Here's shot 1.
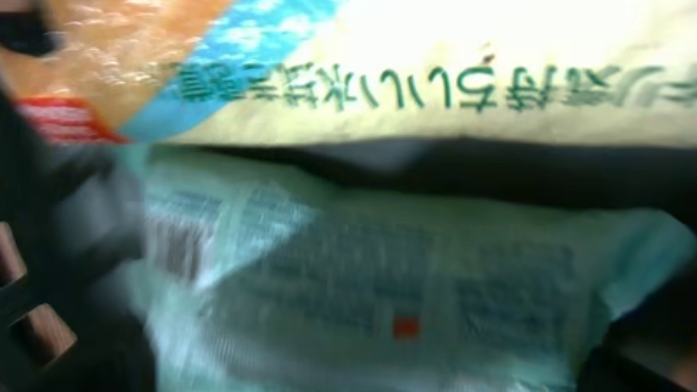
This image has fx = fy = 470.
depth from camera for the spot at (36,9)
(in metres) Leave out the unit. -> 0.075
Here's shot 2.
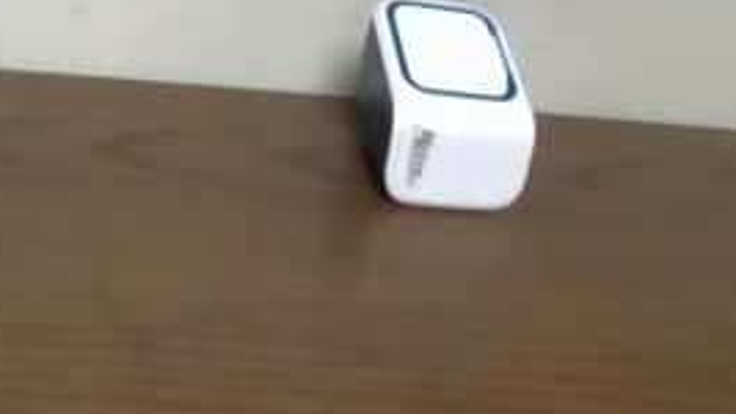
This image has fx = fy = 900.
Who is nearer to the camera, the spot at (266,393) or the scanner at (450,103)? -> spot at (266,393)
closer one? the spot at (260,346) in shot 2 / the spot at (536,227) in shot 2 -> spot at (260,346) in shot 2
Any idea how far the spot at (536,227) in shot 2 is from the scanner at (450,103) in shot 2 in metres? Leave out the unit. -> 0.096
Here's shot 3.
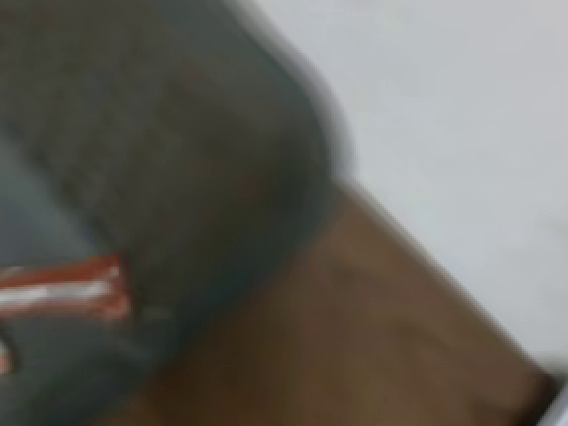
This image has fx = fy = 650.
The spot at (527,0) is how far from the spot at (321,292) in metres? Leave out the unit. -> 0.312
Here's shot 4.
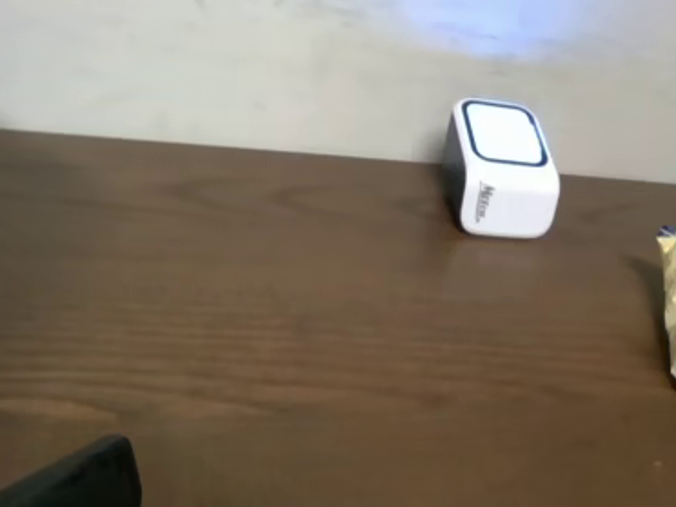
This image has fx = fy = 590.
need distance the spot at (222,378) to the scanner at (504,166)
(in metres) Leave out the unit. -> 0.292
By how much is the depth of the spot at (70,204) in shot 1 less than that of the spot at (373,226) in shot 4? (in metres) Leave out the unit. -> 0.368
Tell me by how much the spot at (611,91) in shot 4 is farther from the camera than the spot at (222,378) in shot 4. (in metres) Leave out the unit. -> 0.272
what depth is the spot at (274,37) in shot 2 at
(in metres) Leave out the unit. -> 0.611
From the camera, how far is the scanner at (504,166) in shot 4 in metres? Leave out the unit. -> 0.490
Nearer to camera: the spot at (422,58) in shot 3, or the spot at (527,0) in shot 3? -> spot at (527,0) in shot 3
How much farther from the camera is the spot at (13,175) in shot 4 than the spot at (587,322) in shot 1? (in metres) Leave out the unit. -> 0.436
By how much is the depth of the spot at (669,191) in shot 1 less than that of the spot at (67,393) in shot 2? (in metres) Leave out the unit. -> 0.252
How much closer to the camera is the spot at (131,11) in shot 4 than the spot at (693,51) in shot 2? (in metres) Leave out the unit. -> 0.172
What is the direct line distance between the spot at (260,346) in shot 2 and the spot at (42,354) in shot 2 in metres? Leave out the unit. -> 0.092
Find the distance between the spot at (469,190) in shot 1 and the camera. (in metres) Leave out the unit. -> 0.096
